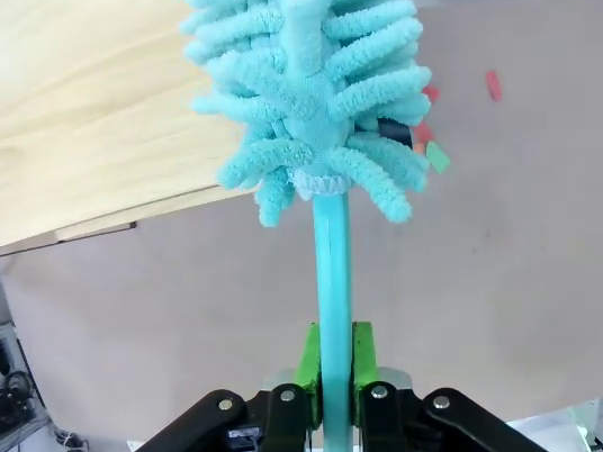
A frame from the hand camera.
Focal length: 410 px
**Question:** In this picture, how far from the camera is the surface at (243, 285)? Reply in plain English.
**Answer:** It's about 56.1 cm away.

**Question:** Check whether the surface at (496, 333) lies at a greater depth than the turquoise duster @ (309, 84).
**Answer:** Yes.

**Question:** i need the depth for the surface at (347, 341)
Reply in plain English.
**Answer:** Approximately 11.5 cm.

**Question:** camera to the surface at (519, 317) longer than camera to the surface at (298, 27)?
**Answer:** Yes.

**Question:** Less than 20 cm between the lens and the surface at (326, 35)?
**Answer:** Yes.

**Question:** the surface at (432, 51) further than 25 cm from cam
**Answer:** Yes.

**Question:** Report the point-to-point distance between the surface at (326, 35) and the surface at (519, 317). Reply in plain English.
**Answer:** Roughly 50.9 cm in a straight line.

